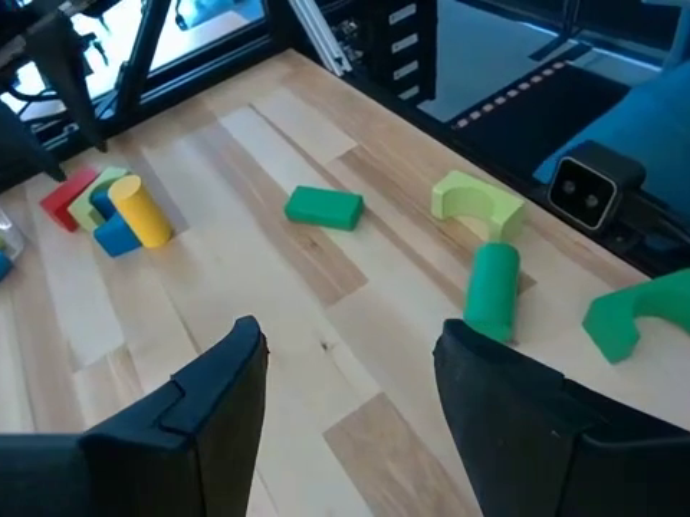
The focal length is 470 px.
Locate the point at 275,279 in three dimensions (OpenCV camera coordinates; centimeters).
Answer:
(-5.5, 1.6, 35.9)

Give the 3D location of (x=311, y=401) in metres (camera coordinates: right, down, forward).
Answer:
(-0.022, 0.091, 0.293)

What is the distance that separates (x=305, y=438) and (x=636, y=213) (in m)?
0.252

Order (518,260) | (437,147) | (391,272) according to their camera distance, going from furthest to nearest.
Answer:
(437,147)
(391,272)
(518,260)

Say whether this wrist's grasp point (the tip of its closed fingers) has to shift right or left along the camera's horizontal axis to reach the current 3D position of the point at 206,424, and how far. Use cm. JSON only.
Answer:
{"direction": "left", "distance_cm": 1.9}

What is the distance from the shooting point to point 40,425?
0.304 metres

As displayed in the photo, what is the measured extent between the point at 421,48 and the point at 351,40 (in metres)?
0.124

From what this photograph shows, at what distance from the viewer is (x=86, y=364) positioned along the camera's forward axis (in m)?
0.332

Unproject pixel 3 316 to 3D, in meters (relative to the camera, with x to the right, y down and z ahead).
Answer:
(-0.293, 0.050, 0.373)

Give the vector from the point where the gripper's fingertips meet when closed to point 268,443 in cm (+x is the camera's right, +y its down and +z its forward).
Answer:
(-4.8, 9.2, 16.9)

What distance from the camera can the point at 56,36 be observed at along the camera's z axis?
10.54 inches

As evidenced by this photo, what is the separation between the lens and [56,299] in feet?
1.239

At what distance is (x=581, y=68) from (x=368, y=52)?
153.6cm

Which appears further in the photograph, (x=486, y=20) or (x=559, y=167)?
(x=486, y=20)

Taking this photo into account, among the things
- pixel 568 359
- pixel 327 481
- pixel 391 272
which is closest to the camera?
pixel 327 481

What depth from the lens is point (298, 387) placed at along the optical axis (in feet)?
0.982

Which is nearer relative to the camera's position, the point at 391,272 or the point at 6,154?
the point at 391,272

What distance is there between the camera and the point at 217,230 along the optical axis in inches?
15.81

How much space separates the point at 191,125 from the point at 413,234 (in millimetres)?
300

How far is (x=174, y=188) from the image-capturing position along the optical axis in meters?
0.447

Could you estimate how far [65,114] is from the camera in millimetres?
517

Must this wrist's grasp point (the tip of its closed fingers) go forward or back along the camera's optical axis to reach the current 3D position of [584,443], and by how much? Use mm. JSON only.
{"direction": "back", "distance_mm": 51}

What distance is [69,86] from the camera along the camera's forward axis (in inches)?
11.10

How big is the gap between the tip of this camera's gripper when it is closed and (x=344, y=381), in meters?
0.198

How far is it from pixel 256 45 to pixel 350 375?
1.490 feet

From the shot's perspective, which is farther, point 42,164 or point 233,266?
point 233,266

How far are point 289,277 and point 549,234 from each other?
0.194 m
